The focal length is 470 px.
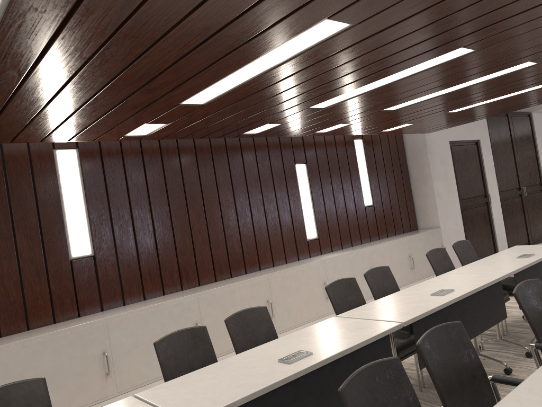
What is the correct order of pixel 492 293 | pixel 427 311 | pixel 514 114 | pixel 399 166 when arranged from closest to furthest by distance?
pixel 427 311 < pixel 492 293 < pixel 399 166 < pixel 514 114

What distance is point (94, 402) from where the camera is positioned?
13.2 ft

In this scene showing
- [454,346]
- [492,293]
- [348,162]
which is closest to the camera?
[454,346]

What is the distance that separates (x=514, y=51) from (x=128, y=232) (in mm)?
3791

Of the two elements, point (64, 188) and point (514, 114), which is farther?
point (514, 114)

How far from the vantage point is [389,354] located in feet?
9.29

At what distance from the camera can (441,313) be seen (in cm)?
323

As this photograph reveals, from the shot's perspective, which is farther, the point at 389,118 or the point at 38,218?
the point at 389,118

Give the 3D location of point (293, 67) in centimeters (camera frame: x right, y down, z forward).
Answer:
(14, -86, 295)

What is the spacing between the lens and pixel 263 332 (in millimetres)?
3337

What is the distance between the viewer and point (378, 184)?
7523 mm

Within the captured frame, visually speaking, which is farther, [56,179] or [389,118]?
[389,118]

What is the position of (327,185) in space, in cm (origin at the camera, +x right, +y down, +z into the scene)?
(82, -26, 678)

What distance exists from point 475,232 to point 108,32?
800cm

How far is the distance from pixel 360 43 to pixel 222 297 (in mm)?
3127

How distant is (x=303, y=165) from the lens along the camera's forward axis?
6.53m

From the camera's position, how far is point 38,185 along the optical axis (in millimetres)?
4329

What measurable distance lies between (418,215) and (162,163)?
15.7ft

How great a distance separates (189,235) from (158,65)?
116 inches

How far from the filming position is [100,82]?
2659 mm

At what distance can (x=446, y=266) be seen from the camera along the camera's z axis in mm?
4939

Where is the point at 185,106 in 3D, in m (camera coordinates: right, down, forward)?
(-0.63, -0.72, 3.48)

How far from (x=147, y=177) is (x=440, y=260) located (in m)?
3.23
